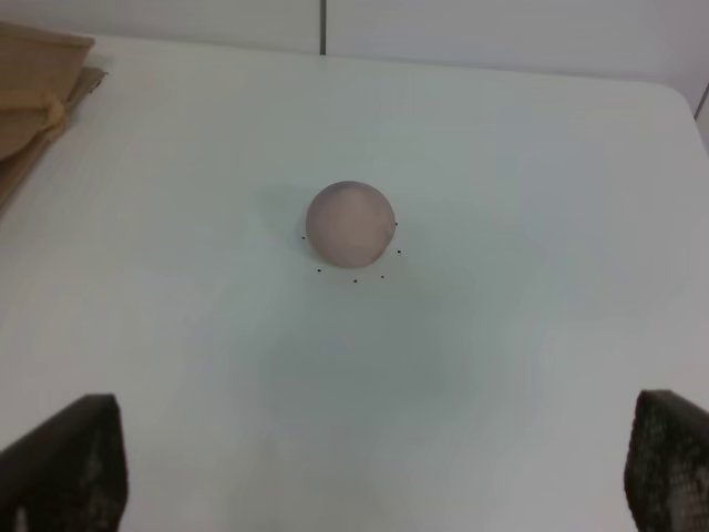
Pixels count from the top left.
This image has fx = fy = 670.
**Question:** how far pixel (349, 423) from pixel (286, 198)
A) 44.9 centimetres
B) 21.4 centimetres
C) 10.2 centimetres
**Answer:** B

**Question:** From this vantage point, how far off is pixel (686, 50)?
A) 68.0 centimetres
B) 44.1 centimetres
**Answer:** A

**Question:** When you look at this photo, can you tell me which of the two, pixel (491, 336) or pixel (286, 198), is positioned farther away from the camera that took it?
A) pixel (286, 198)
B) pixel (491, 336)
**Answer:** A

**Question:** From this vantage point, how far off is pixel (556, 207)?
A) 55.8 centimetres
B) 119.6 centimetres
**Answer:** A

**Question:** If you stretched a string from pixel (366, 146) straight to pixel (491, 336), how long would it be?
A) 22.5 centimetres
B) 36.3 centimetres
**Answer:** A

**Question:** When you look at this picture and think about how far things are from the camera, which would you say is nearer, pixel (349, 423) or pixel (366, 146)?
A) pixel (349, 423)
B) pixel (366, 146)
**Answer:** A

